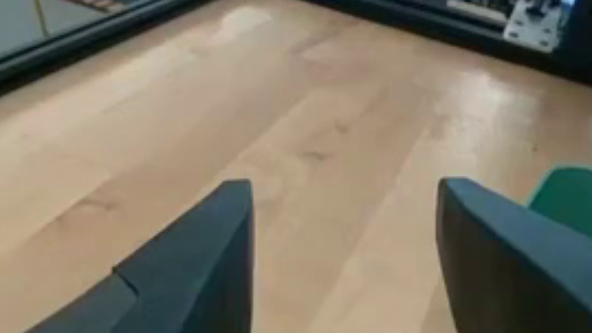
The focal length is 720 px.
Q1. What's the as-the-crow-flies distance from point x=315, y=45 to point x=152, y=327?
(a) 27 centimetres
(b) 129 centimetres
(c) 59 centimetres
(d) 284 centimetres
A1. c

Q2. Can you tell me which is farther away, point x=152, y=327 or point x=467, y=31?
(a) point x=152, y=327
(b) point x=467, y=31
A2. b

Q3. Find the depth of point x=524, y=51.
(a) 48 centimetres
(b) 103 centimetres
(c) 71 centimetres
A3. c

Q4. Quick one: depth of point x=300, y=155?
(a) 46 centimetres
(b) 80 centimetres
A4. a

